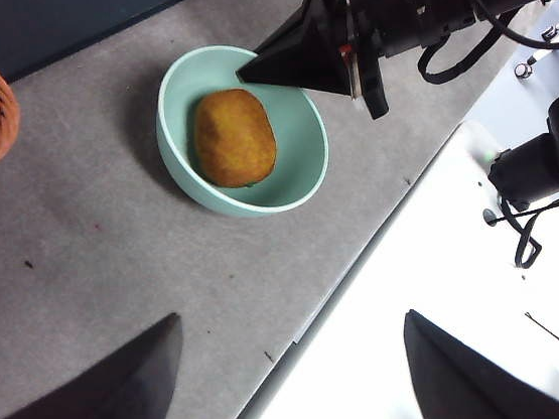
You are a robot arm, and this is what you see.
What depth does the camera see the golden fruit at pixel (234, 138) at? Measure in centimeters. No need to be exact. around 30 cm
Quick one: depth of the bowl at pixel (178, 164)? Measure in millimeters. around 269 mm
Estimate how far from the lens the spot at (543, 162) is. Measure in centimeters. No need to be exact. around 42 cm
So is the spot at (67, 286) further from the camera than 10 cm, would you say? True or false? true
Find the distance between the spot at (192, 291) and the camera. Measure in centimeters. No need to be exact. around 30 cm
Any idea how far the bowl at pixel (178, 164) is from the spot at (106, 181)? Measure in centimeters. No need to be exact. around 6 cm
